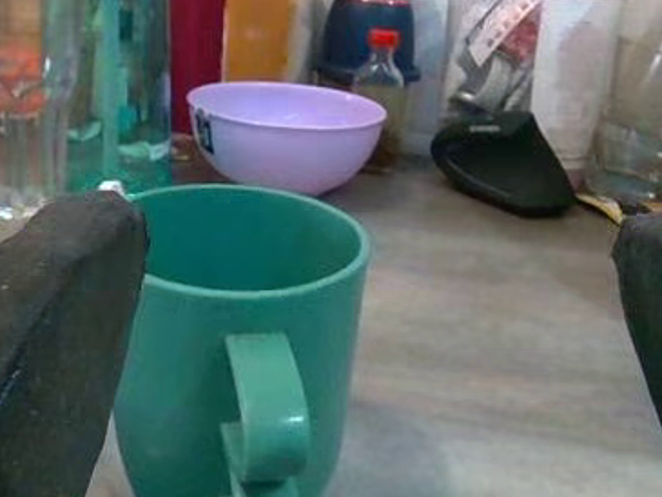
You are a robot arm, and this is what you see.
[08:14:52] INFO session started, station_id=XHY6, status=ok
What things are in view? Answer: A green mug with a handle, a light purple bowl, a clear bottle with a red cap, a black mouse-like object, some clear containers and two dark gripper fingers on a grayish surface.
Quick one: depth of pixel (408, 242)? In millimeters, please. Answer: 472 mm.
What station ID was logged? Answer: XHY6
Measure how far pixel (545, 240) and the teal mug at (240, 387) are from each other. In millimeters, please. Answer: 369 mm.
Tell me the distance from the viewpoint to the teal mug at (240, 387). In millimeters, please. Answer: 169 mm.
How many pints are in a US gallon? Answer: 8 pints
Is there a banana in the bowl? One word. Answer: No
From this vantage point, how far off is pixel (579, 113)? In millimeters, please. Answer: 561 mm.
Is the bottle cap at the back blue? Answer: No, the small clear bottle at the back has a red cap.
